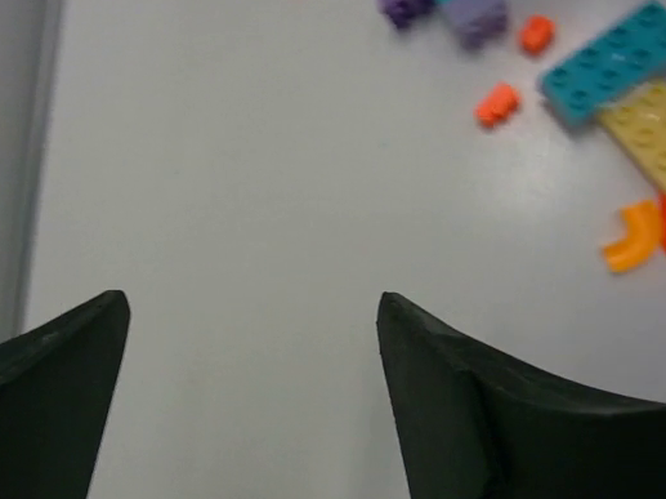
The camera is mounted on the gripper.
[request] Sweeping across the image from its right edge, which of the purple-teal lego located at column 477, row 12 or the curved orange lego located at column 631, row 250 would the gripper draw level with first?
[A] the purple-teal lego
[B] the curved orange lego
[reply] B
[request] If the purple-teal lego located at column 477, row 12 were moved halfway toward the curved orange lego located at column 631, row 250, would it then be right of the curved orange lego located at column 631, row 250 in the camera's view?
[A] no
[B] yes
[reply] A
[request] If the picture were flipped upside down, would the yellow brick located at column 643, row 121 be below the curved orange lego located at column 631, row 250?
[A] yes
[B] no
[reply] A
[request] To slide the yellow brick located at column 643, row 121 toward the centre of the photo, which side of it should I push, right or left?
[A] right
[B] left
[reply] A
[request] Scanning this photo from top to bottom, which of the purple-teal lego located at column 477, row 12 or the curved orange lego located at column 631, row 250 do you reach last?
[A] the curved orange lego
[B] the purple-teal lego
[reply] A
